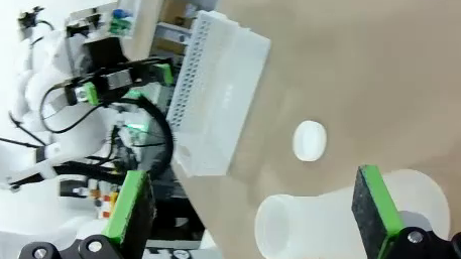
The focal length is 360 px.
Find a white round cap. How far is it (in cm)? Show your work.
Pixel: (311, 140)
Edge pixels: (309, 120), (309, 161)
Apparent span = 161 - 120 = 41 px
Actual span ~ 5.5 cm
Depth = focal length * actual span / apparent span = 360 * 5.5 / 41 = 48.3 cm
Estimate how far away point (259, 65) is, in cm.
62.3
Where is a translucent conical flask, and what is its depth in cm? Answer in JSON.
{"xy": [339, 229], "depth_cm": 23.3}
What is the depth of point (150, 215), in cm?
13.0
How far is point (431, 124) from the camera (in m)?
0.32
